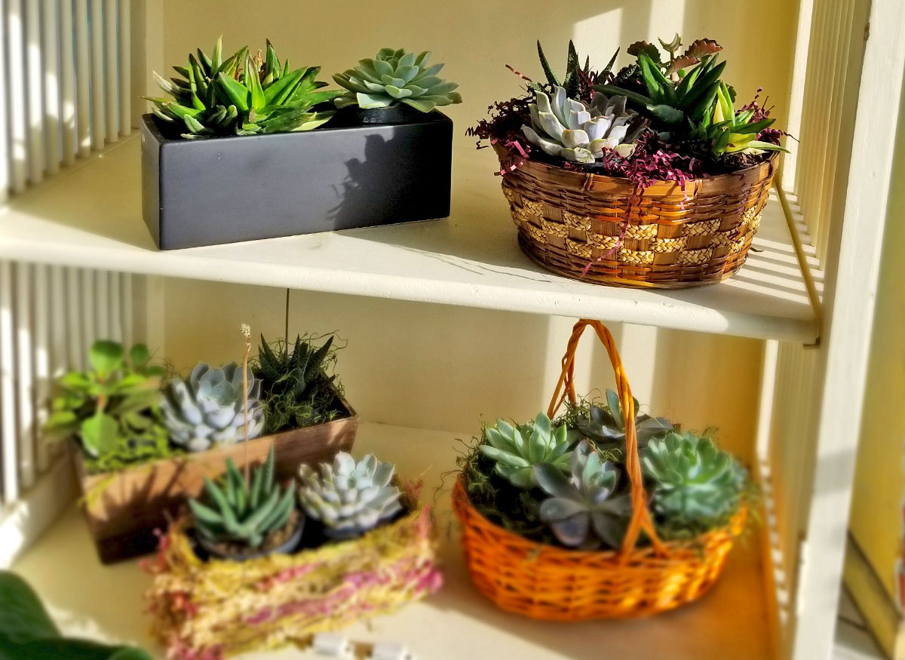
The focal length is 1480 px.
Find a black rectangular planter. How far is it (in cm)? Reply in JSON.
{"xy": [293, 181], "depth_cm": 132.2}
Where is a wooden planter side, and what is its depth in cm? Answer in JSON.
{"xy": [182, 479], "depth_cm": 133.1}
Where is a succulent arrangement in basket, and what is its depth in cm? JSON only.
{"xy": [637, 116], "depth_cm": 126.0}
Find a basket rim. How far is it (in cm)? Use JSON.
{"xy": [585, 555], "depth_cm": 130.7}
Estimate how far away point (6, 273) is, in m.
1.32
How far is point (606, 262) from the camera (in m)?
1.26
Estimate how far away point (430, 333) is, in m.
1.70
